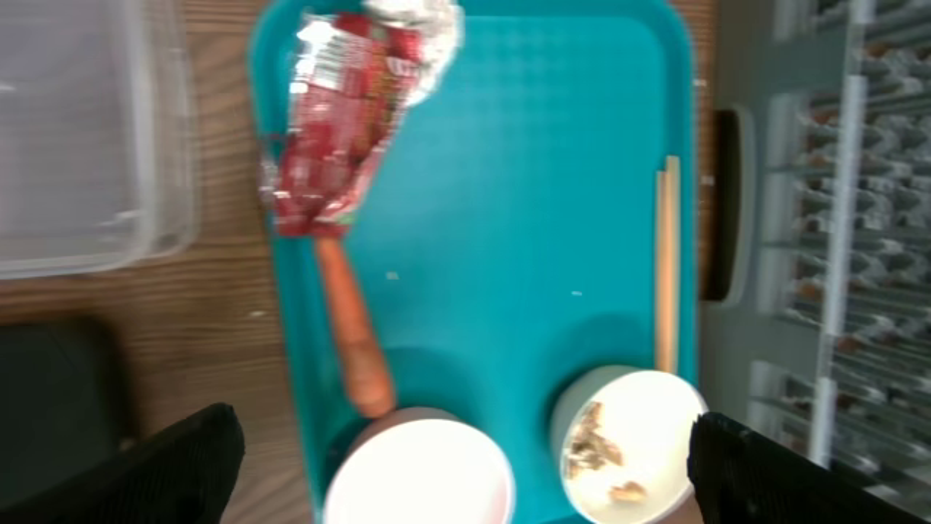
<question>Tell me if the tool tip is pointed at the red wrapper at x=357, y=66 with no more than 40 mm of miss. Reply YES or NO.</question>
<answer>NO</answer>
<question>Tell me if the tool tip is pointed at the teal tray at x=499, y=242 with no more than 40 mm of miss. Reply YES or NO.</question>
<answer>NO</answer>
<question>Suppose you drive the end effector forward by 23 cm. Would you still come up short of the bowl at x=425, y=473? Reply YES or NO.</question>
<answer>NO</answer>
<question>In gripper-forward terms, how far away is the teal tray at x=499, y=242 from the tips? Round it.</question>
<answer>around 24 cm</answer>
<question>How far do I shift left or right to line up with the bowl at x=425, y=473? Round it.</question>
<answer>3 cm left</answer>
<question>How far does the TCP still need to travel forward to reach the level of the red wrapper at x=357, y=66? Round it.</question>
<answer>around 22 cm</answer>
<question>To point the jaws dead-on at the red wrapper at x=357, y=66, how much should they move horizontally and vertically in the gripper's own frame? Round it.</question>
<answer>6 cm left / 5 cm up</answer>
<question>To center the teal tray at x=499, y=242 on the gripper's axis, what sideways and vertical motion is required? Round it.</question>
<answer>2 cm right / 6 cm down</answer>
